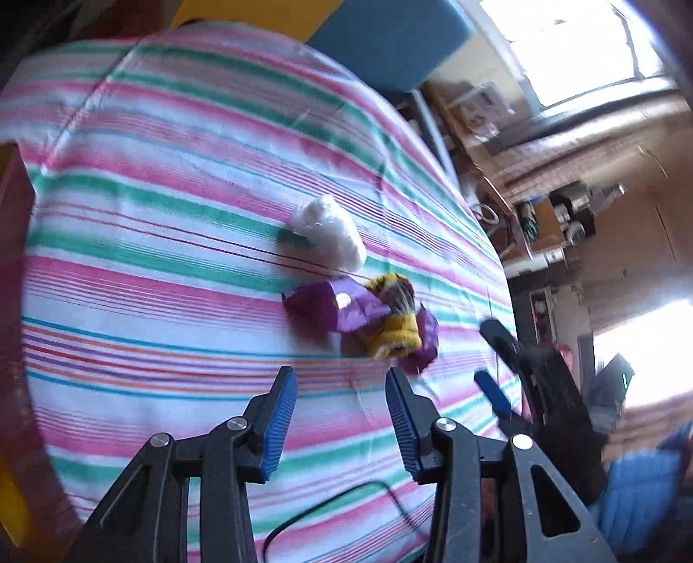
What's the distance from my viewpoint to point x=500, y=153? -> It's roughly 1142 mm from the lens.
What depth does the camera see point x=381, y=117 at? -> Close to 285 mm.
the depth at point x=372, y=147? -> Estimated at 291 mm.
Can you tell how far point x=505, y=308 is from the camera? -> Roughly 583 mm.
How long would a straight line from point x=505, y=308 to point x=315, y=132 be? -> Straight line: 593 mm.
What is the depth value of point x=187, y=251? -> Around 157 mm.
